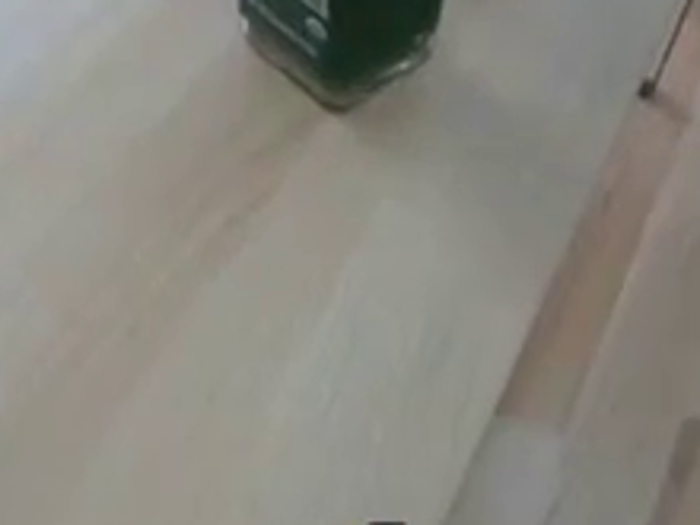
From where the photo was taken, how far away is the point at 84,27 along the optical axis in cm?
31.4

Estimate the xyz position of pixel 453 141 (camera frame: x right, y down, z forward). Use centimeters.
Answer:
(3.0, -3.4, 29.8)

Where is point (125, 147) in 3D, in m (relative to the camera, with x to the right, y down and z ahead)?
(-0.057, -0.029, 0.291)

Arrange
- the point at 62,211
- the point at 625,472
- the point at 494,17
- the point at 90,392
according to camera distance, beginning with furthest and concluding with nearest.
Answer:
the point at 625,472 > the point at 494,17 > the point at 62,211 > the point at 90,392

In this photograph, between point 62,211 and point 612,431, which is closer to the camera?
point 62,211

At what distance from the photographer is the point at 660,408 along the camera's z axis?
415mm

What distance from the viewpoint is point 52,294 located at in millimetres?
265

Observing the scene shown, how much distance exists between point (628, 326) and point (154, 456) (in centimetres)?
25.6

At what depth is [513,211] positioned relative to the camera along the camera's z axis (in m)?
0.28

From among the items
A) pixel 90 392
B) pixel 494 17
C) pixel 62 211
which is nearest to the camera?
pixel 90 392

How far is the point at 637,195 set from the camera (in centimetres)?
47.8

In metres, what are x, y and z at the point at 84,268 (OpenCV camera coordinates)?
(-0.063, 0.003, 0.270)

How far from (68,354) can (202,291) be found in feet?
0.11

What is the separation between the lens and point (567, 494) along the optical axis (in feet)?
1.29

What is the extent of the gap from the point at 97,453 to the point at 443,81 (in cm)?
14.5

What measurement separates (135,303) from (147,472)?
0.146ft

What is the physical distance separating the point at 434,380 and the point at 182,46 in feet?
0.41

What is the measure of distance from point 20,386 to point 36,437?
14mm

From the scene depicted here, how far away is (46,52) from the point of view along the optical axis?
308 millimetres

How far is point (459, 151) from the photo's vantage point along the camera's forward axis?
0.973 ft

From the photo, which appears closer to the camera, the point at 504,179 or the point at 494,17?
the point at 504,179

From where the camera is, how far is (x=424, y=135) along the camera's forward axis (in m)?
0.30

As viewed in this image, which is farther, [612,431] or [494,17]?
[612,431]
